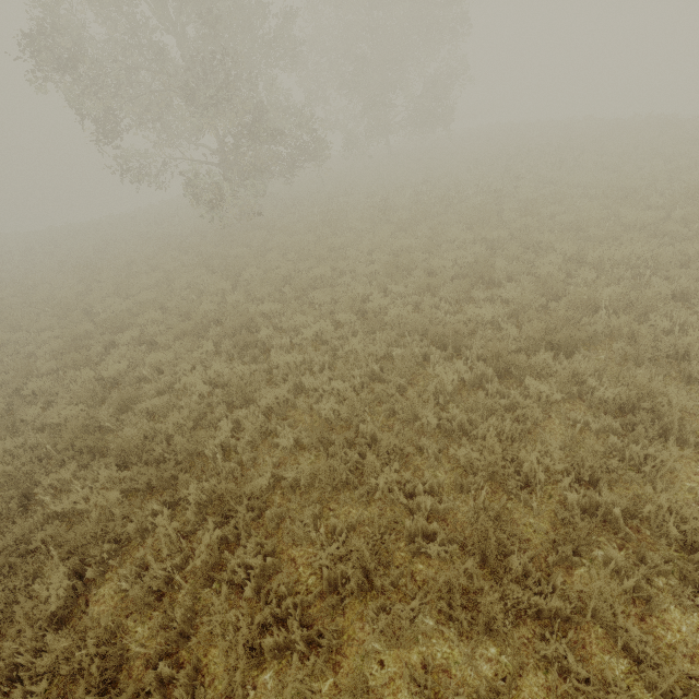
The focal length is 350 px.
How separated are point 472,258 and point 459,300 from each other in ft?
6.60

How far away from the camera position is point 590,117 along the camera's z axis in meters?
24.8

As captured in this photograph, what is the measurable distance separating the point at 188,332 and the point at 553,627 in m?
8.70

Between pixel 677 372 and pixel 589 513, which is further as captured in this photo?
pixel 677 372

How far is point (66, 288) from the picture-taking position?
1462 centimetres

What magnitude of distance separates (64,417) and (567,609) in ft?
26.5

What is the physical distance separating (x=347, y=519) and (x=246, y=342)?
191 inches

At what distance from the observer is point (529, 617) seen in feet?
10.8

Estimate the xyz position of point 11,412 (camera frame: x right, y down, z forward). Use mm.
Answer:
(-7858, 1460, 8125)

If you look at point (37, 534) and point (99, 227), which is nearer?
point (37, 534)

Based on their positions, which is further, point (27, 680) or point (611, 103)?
point (611, 103)

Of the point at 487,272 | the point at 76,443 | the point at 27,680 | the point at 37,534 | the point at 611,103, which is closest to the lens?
the point at 27,680

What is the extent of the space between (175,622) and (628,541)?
196 inches

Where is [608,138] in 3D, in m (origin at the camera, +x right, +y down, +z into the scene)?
(13.15, -10.71, 17.72)

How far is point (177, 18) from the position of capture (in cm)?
1566

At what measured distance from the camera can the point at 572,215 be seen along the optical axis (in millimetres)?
10414

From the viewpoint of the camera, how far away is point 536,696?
2.91 meters

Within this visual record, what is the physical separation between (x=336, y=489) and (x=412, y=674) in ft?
7.01

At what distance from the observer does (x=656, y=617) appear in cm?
317

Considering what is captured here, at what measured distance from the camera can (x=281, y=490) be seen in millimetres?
5004

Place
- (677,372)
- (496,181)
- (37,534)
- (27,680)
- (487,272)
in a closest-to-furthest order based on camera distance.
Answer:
(27,680), (37,534), (677,372), (487,272), (496,181)
